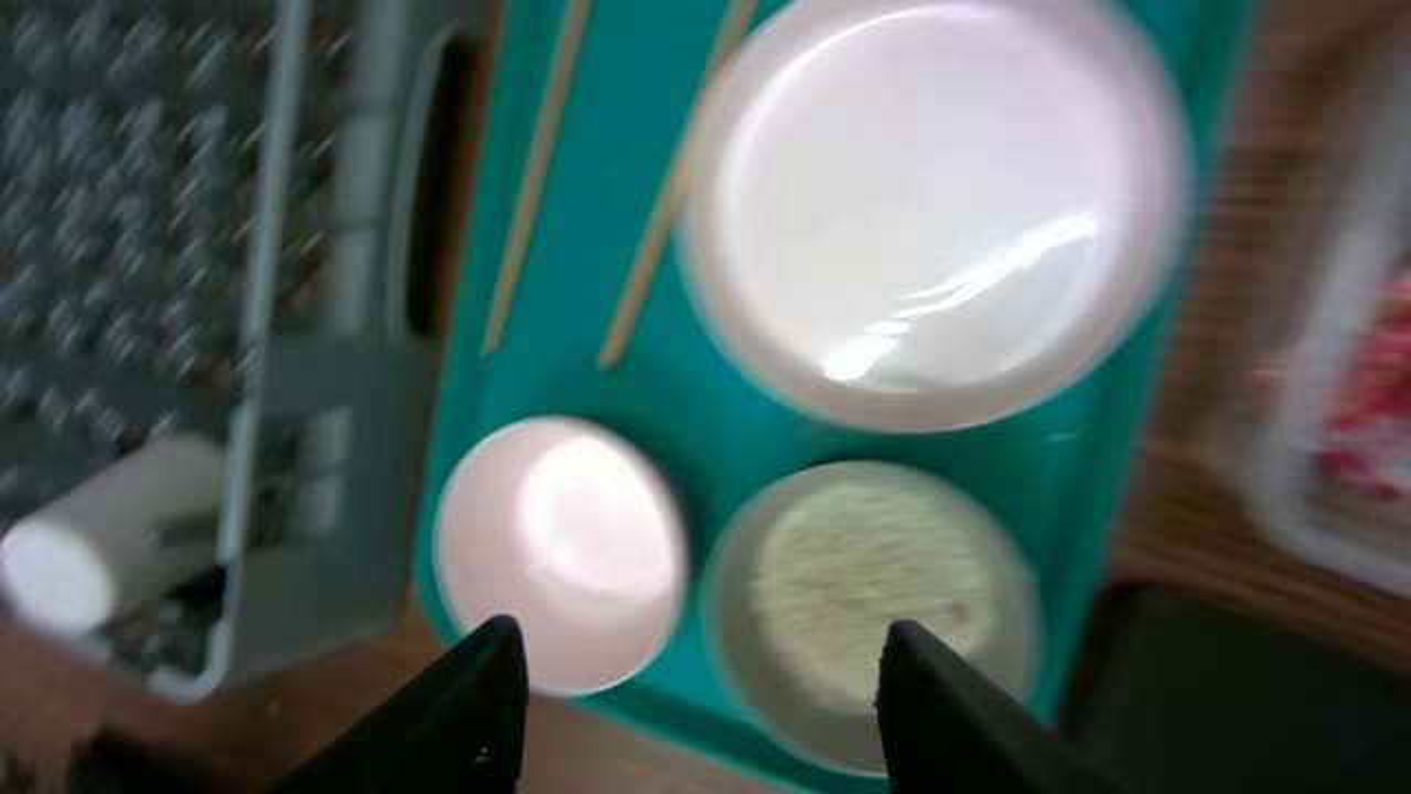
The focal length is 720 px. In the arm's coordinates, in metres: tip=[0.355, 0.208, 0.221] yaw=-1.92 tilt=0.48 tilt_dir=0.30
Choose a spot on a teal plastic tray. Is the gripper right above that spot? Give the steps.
Teal plastic tray: at (722, 437)
Going straight down, the gripper lands at: (859, 450)
Error right in the picture: about -0.062 m
Error up in the picture: about 0.003 m
Picture right, in the arm's axes = (cos(yaw), sin(yaw)) = (cos(-1.92), sin(-1.92)) = (-0.342, -0.940)
Picture up, in the arm's axes = (-sin(yaw), cos(yaw)) = (0.940, -0.342)
Move = error right * picture right + error up * picture up = -0.062 * (-0.342, -0.940) + 0.003 * (0.940, -0.342) = (0.024, 0.057) m
New position = tip + move = (0.355, 0.208) + (0.024, 0.057) = (0.379, 0.265) m
Distance to move = sqrt(0.024^2 + 0.057^2) = 0.062 m
Lined up (within 0.02 m)? 0.062 >= 0.02, so no
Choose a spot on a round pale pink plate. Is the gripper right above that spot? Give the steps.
Round pale pink plate: at (561, 537)
Going straight down, the gripper lands at: (859, 450)
Error right in the picture: about -0.135 m
Error up in the picture: about -0.045 m
Picture right, in the arm's axes = (cos(yaw), sin(yaw)) = (cos(-1.92), sin(-1.92)) = (-0.342, -0.940)
Picture up, in the arm's axes = (-sin(yaw), cos(yaw)) = (0.940, -0.342)
Move = error right * picture right + error up * picture up = -0.135 * (-0.342, -0.940) + (-0.045) * (0.940, -0.342) = (0.004, 0.142) m
New position = tip + move = (0.355, 0.208) + (0.004, 0.142) = (0.359, 0.350) m
Distance to move = sqrt(0.004^2 + 0.142^2) = 0.142 m
Lined up (within 0.02 m)? 0.142 >= 0.02, so no
